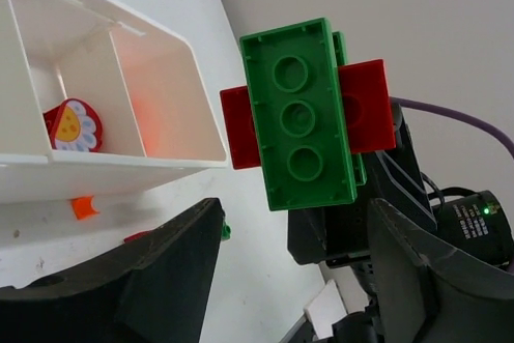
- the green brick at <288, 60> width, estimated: 32 mm
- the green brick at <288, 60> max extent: 65 mm
